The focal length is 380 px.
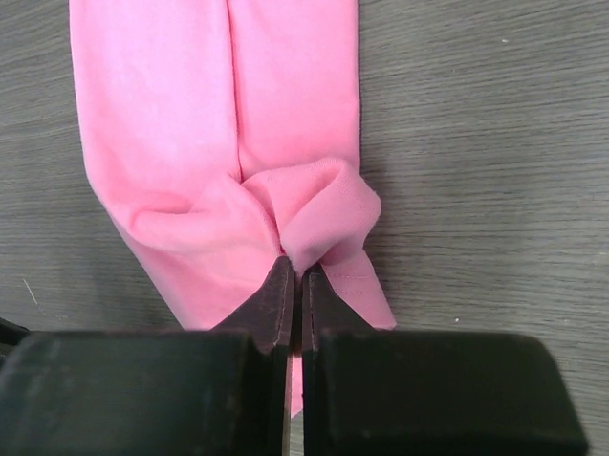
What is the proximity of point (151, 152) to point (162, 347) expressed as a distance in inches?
8.57

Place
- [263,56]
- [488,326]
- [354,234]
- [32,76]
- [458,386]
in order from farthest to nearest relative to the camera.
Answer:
[32,76]
[263,56]
[488,326]
[354,234]
[458,386]

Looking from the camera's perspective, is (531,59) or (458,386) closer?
(458,386)

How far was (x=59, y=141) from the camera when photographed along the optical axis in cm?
27.0

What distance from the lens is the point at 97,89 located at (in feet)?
0.78

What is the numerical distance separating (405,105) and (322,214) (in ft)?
0.25

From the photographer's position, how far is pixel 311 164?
17.0 cm

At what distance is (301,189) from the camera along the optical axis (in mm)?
168

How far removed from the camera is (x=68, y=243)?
0.905 feet

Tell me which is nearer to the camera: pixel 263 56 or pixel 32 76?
pixel 263 56

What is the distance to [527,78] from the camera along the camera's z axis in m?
0.16

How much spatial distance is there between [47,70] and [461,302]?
0.31 m

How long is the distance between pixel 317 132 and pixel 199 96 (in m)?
0.08

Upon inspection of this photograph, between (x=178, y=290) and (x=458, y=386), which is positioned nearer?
(x=458, y=386)

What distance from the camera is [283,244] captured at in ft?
0.46

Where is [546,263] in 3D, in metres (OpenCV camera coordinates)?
(0.105, 0.015, 0.161)

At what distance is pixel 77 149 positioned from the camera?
0.26m

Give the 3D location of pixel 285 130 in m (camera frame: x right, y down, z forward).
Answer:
(-0.010, -0.052, 0.198)

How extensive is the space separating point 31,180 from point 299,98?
230 millimetres

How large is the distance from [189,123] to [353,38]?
0.336 ft

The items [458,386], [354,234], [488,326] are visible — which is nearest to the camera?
[458,386]

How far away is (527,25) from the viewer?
156 millimetres

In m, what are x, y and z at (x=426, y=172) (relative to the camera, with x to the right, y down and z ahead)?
(0.058, -0.026, 0.177)
